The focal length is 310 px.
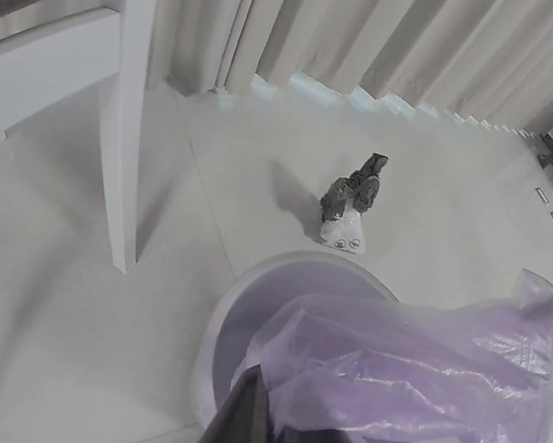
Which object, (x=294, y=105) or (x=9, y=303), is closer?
(x=9, y=303)

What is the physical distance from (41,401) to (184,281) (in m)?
0.28

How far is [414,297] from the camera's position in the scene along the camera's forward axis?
66.2 centimetres

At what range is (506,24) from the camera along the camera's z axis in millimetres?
886

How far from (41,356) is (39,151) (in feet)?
1.22

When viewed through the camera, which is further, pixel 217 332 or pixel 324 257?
pixel 324 257

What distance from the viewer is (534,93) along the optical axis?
149.8 centimetres

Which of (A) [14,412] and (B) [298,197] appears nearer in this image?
(A) [14,412]

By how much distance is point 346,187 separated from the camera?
579 mm

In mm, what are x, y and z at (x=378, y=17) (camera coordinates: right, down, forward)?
(283, -553, 721)

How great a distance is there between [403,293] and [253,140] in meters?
0.49

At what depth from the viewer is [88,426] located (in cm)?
31.9

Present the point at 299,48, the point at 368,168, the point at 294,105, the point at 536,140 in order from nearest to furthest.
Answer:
the point at 368,168, the point at 299,48, the point at 294,105, the point at 536,140

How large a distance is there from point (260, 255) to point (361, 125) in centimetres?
62.0

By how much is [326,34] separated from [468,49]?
644mm

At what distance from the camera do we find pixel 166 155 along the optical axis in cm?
59.6

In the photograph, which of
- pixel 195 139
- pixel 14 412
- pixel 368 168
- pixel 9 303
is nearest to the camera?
pixel 14 412

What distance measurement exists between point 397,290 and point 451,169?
26.55 inches

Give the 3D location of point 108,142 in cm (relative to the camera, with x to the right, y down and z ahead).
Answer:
(-14.0, -6.5, 23.1)

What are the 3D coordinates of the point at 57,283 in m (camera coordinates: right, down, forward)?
(-0.324, 0.095, 0.393)

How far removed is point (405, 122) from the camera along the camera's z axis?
111.4 cm

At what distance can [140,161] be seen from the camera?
22.18 inches

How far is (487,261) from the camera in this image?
34.17 inches
